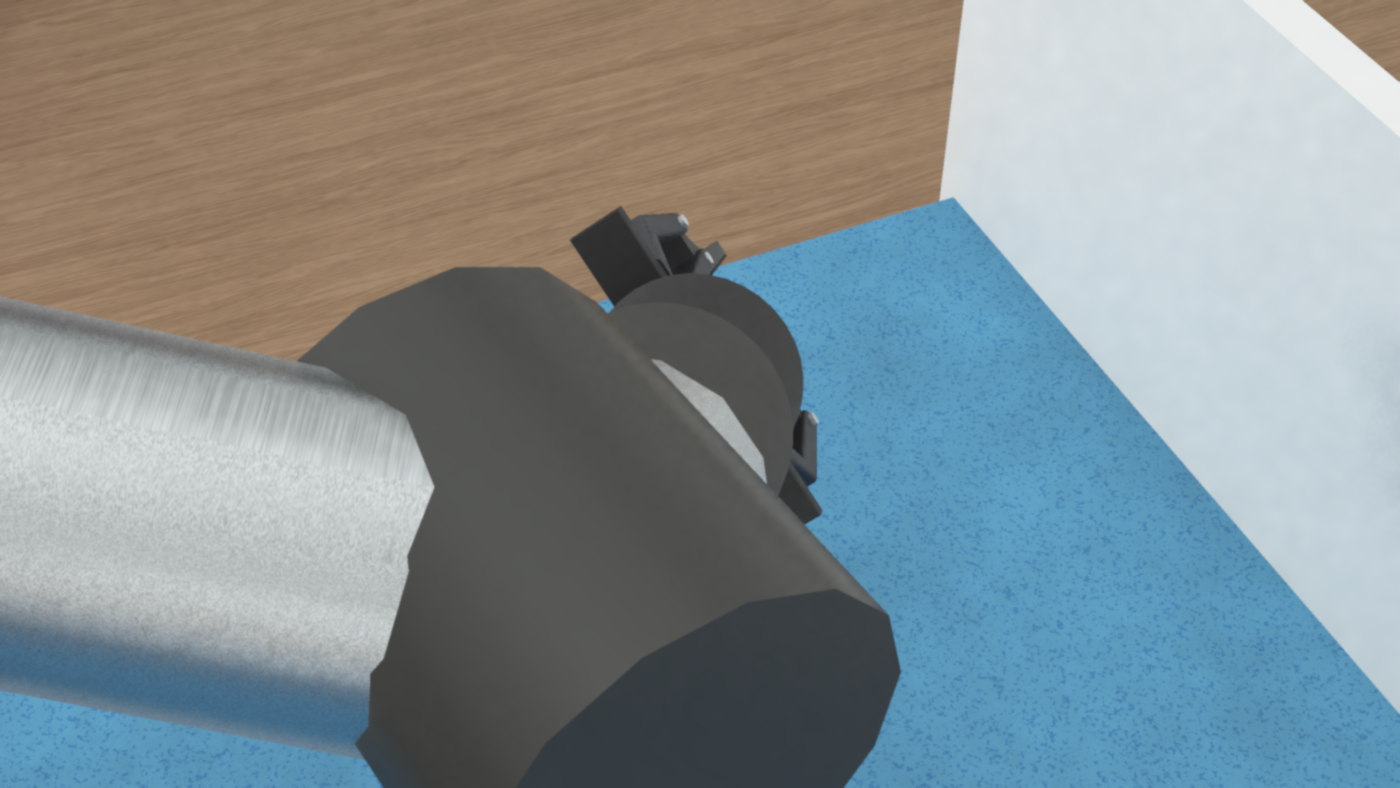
Operator: What's farther from the viewpoint: the spot at pixel x=378, y=73 or the spot at pixel x=119, y=430?
Robot: spot at pixel x=378, y=73
Operator: For this image, determine the depth of the spot at pixel x=543, y=691. I need it in cm.
Robot: 36.5
Operator: From the camera, how far is the spot at pixel x=136, y=98, in cm?
Robot: 236.8
Operator: What is the distance between the camera and the spot at pixel x=694, y=745, in cm?
Robot: 39.0
Operator: How far does the camera sit from the spot at pixel x=719, y=409, in cm?
Robot: 48.1
Operator: What distance separates the spot at pixel x=639, y=15 from the camera, in cm?
Robot: 250.2
